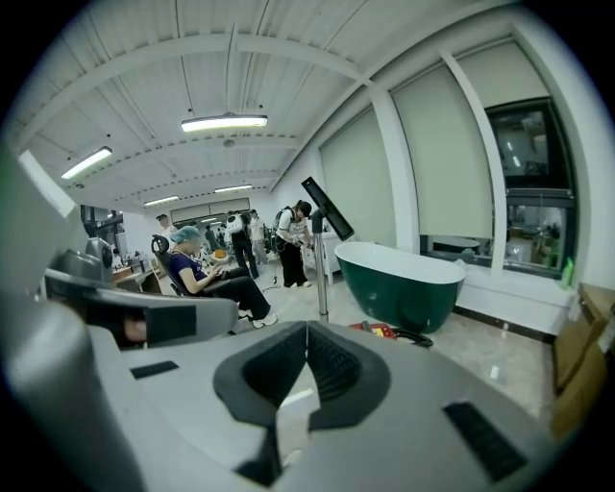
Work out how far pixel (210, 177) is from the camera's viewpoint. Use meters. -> about 3.485 m
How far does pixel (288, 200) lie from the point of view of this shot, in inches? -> about 168.2 in
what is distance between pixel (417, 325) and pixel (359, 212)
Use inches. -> about 67.5 in
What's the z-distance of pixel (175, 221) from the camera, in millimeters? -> about 3721 mm
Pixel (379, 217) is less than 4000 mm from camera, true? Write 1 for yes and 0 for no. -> 1
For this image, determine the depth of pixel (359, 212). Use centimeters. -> about 217.5 cm
